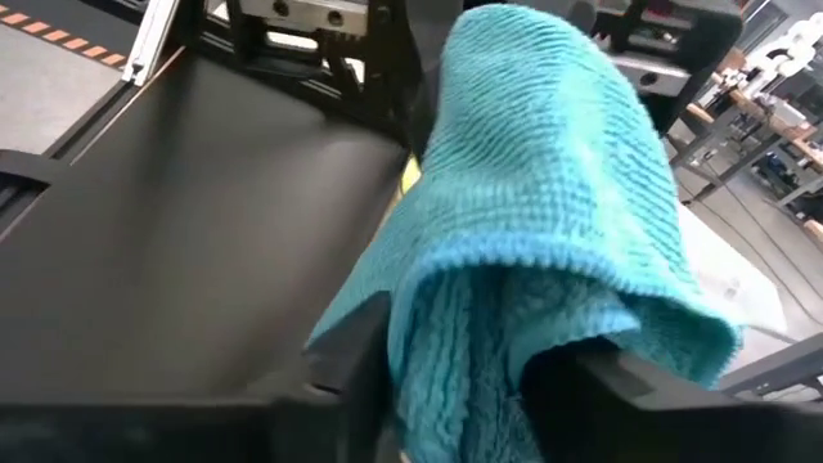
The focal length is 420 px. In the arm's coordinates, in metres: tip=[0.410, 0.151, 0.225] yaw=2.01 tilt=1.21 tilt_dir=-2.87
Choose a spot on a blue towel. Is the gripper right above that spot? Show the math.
Blue towel: at (524, 257)
Where the gripper would land: (454, 305)
Error right in the picture ≈ -0.008 m (as if seen from straight overhead; perspective puts the point's pixel right of the landing spot)
Error up in the picture ≈ -0.019 m (as if seen from straight overhead; perspective puts the point's pixel above the landing spot)
Picture right, in the arm's axes = (cos(yaw), sin(yaw)) = (cos(2.01), sin(2.01)) = (-0.425, 0.905)
Picture up, in the arm's axes = (-sin(yaw), cos(yaw)) = (-0.905, -0.425)
Move = error right * picture right + error up * picture up = -0.008 * (-0.425, 0.905) + (-0.019) * (-0.905, -0.425) = (0.021, 0.001) m
New position = tip + move = (0.410, 0.151) + (0.021, 0.001) = (0.431, 0.152) m
Distance to move = sqrt(0.021^2 + 0.001^2) = 0.021 m
Lined up (within 0.02 m)? 0.021 >= 0.02, so no
